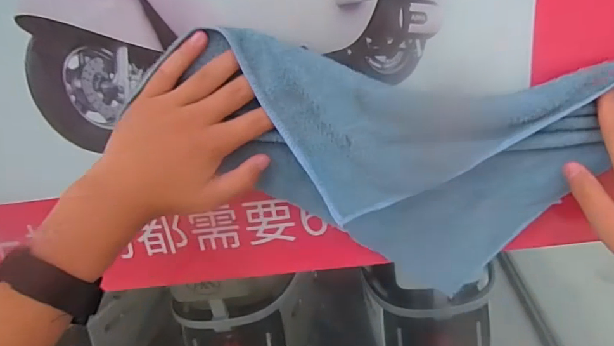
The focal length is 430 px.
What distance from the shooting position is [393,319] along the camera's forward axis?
1179 millimetres

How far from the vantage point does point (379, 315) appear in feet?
3.933

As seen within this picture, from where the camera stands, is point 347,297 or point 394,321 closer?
point 394,321

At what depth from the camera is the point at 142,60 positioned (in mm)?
381

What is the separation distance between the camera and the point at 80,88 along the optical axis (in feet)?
1.295

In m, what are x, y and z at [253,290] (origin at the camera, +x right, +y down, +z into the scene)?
(-0.146, 0.325, 1.208)

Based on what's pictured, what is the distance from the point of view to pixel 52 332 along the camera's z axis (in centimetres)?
29.5

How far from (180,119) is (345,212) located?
0.147 metres

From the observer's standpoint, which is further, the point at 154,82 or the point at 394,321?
the point at 394,321

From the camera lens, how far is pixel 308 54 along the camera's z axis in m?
0.333

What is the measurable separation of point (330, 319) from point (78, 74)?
138.3cm

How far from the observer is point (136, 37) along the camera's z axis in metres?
0.372

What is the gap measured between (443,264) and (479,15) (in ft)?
0.783

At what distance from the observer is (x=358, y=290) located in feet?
5.296

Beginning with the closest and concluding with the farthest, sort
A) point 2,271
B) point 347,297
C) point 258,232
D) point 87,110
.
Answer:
1. point 2,271
2. point 87,110
3. point 258,232
4. point 347,297

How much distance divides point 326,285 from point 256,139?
130.4 centimetres

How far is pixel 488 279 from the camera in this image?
1189 mm

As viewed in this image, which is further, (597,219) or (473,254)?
(473,254)

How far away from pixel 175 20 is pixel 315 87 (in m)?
0.129

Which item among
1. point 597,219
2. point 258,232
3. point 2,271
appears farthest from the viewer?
point 258,232

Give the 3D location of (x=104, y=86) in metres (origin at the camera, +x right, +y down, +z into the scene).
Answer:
(-0.173, -0.074, 0.391)

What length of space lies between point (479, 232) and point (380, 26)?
0.214 meters

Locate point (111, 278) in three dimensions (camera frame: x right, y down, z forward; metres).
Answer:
(-0.204, 0.111, 0.470)
